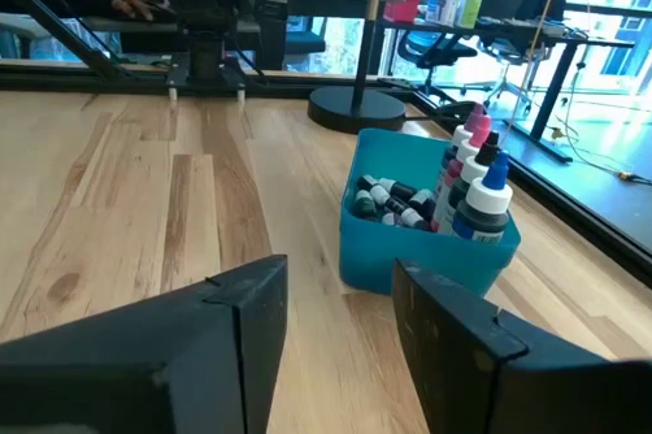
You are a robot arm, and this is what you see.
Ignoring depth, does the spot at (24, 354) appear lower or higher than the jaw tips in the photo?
lower

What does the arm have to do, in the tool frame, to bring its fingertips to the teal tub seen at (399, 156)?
right: 3.5 inches, down: 2.2 inches, forward: 13.5 inches

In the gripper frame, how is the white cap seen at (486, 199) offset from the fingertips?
right: 4.3 inches, down: 1.6 inches, forward: 6.5 inches

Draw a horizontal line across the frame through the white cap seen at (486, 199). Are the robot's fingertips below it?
yes

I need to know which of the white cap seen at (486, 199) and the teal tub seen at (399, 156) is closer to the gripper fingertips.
the white cap

